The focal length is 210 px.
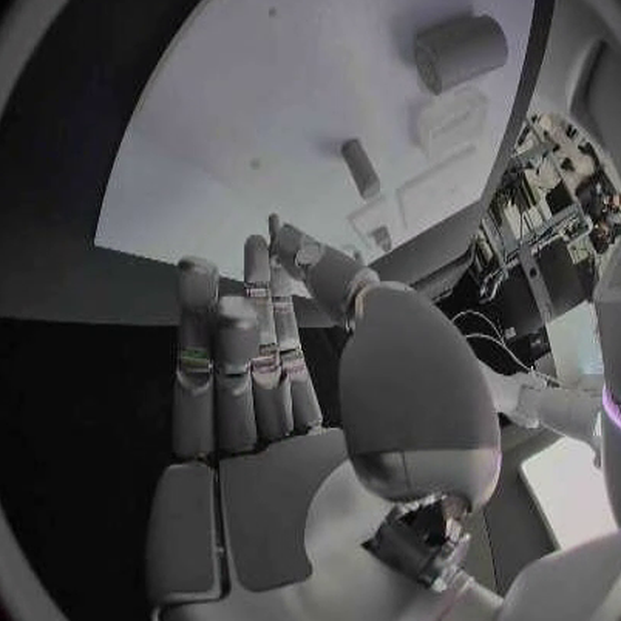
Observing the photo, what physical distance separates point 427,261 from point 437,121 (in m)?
0.47

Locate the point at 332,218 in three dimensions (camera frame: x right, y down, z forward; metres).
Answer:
(0.026, -0.087, 0.235)

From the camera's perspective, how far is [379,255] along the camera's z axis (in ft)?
1.22

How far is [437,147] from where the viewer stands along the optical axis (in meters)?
0.17

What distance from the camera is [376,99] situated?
0.395 ft

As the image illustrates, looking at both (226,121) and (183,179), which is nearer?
(226,121)

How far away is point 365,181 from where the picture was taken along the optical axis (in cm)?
12.9

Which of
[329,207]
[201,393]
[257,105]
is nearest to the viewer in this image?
[201,393]

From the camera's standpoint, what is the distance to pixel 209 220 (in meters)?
0.17

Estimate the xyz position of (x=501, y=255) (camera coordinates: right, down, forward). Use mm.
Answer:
(978, -231, 780)

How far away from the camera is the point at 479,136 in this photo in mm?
156

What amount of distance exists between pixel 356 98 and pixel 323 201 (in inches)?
3.78

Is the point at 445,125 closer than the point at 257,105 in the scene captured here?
No

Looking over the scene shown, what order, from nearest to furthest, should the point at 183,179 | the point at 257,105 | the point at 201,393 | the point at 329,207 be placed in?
the point at 201,393 < the point at 257,105 < the point at 183,179 < the point at 329,207

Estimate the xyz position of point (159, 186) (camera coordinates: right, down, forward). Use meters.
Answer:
(-0.110, -0.071, 0.119)

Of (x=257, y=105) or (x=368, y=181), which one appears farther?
(x=368, y=181)

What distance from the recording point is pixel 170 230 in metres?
0.16

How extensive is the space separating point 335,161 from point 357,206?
71 millimetres

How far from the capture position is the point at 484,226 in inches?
33.34

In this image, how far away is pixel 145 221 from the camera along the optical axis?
0.442 ft

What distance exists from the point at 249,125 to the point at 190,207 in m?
0.07

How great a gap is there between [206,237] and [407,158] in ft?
0.69

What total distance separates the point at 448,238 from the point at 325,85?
46.3 cm
